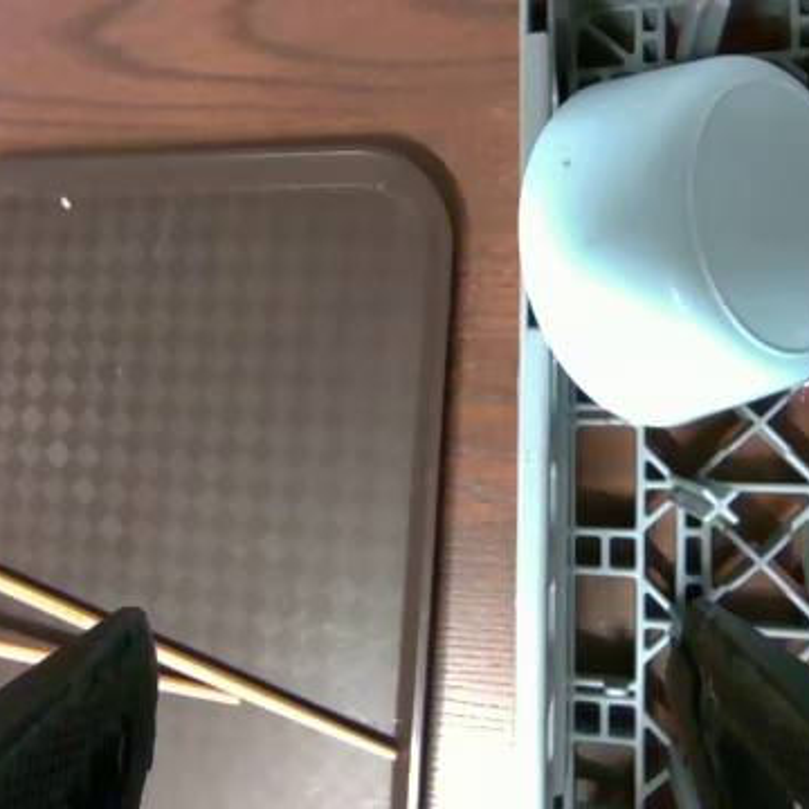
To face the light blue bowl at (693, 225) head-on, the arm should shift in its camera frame up.
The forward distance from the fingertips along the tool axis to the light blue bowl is thirteen centimetres.
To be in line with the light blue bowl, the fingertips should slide eight centimetres to the right.
